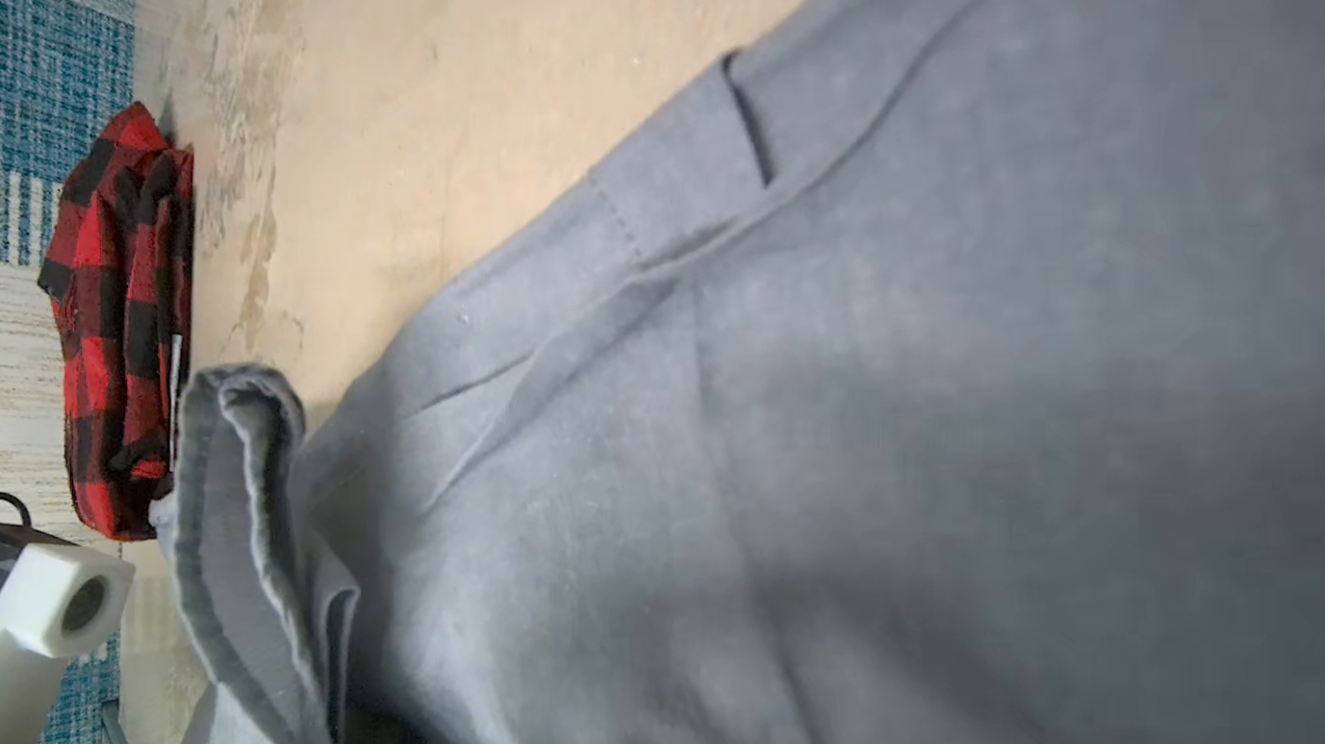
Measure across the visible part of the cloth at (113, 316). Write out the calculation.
Physical size ~ 23.1 cm
Edges: (108, 536), (119, 113)
Size in pixels = sqrt((119 - 108)**2 + (536 - 113)**2) = 423 px
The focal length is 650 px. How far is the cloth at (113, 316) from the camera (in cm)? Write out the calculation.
Distance from the camera = focal length * physical size / size in pixels = 650 * 23.1 / 423 = 35.5 cm
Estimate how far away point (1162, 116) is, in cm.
6.5
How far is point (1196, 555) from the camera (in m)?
0.064
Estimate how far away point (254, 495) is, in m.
0.130
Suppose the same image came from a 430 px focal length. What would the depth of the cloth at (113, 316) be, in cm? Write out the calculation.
Distance from the camera = focal length * physical size / size in pixels = 430 * 23.1 / 423 = 23.5 cm
